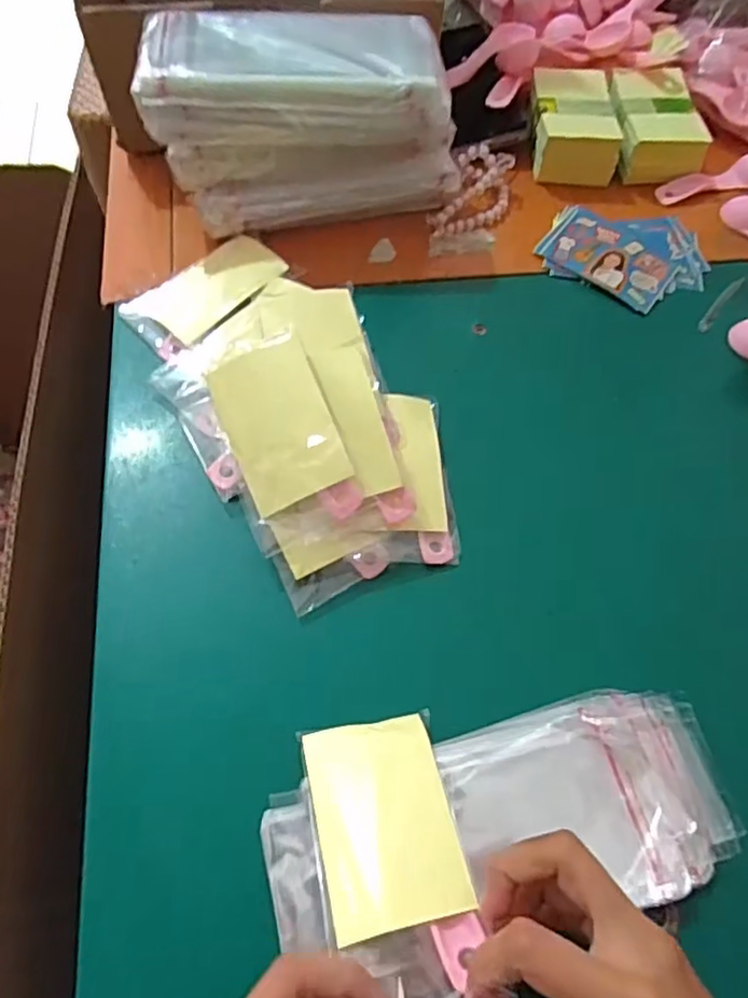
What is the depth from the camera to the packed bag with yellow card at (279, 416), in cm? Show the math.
Opposite edges: (246, 350), (307, 497)
Real span parallel to the image plane: about 8.8 cm
Span in the image = sqrt((307 - 246)^2 + (497 - 350)^2) = 159 px
Focal length: about 660 px
Distance = focal length * real span / span in the image = 660 * 8.8 / 159 = 36.5 cm
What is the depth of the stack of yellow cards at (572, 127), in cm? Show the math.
Opposite edges: (577, 69), (577, 186)
Real span parallel to the image plane: about 9.7 cm
Span in the image = 186 - 69 = 117 px
Distance = focal length * real span / span in the image = 660 * 9.7 / 117 = 54.7 cm
